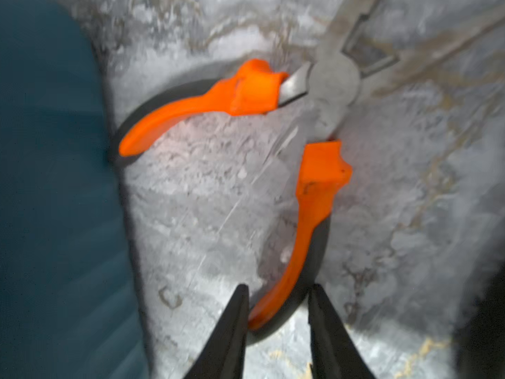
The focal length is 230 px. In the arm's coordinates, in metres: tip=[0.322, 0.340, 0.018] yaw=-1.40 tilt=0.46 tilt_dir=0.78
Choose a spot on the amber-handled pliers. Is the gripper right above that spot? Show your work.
Amber-handled pliers: at (234, 98)
Going straight down, the gripper lands at: (283, 298)
Offset right in the picture ≈ -0.016 m
Offset up in the picture ≈ 0.074 m
Picture right, in the arm's axes = (cos(yaw), sin(yaw)) = (cos(-1.40), sin(-1.40)) = (0.170, -0.985)
Picture up, in the arm's axes = (-sin(yaw), cos(yaw)) = (0.985, 0.170)
Move = offset right × picture right + offset up × picture up = -0.016 × (0.170, -0.985) + 0.074 × (0.985, 0.170) = (0.070, 0.028) m
Goal = tip + move = (0.322, 0.340) + (0.070, 0.028) = (0.392, 0.368) m
Length of the move = √(0.070² + 0.028²) = 0.075 m
Lined up (within 0.02 m)? 0.075 ≥ 0.02, so no
